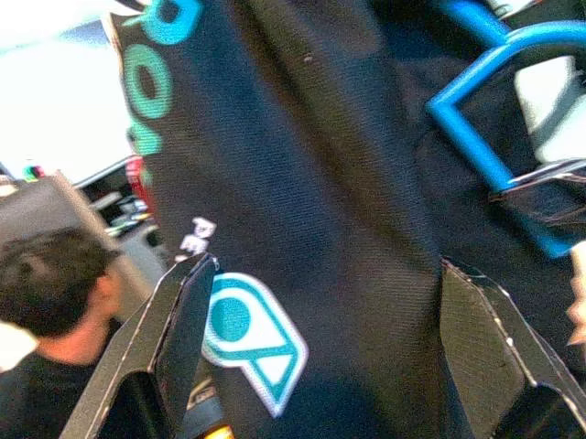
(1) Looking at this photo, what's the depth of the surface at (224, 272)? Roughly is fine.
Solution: About 113 millimetres
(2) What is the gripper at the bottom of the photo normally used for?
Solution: It is used for grasping and holding things.
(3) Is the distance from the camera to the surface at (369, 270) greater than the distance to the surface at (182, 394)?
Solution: Yes
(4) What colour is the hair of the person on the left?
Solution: Dark brown or black
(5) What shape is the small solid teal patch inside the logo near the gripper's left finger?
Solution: Round, like a circle
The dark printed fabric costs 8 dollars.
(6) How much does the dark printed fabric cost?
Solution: 8 dollars
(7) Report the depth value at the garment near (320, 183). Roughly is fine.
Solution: About 101 millimetres
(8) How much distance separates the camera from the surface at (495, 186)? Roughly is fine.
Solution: About 117 millimetres
